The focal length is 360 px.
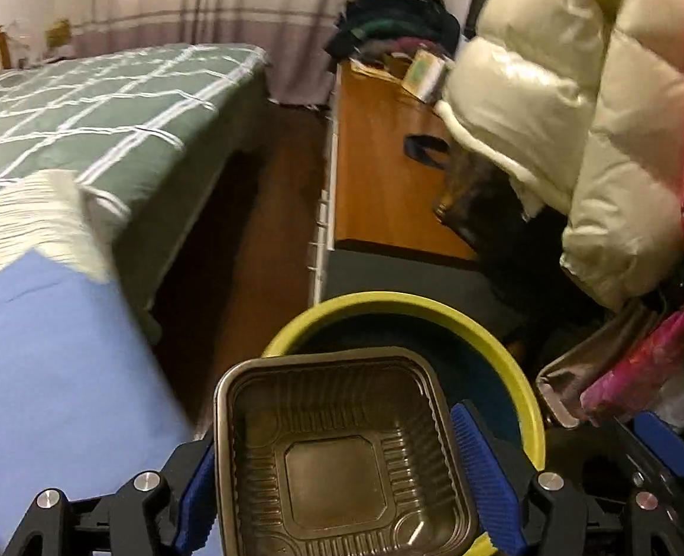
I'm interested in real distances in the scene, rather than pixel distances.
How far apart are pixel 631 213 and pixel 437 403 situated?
0.745 ft

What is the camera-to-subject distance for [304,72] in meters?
2.423

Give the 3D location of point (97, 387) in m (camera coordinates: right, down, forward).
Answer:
(-0.138, 0.058, 0.164)

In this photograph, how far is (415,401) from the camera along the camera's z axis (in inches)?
4.50

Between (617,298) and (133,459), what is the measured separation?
0.370 meters

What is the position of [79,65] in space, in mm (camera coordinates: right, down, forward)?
(-1490, -1282, 1415)

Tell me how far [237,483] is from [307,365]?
0.135ft

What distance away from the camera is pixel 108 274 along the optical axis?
23.7cm

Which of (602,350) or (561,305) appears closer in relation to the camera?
(602,350)

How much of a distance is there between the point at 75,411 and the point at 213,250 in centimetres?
136.8

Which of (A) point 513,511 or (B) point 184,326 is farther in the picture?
(B) point 184,326

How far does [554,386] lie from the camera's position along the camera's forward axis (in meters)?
0.331

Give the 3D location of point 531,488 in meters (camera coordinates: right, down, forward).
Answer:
(0.043, 0.046, 0.064)

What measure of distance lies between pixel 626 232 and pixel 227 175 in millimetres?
1937

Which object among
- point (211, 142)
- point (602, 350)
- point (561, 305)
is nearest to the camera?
point (602, 350)

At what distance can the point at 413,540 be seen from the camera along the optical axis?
0.295 feet

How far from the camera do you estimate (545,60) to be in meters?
0.236

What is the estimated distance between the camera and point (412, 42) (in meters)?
1.579

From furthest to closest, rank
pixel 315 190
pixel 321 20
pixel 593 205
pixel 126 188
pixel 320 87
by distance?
pixel 320 87 > pixel 321 20 > pixel 315 190 > pixel 126 188 > pixel 593 205

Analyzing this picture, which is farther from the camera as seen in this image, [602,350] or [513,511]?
[602,350]

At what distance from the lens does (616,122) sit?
19.5 cm

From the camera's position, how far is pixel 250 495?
0.301ft

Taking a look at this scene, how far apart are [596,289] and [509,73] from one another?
0.672ft
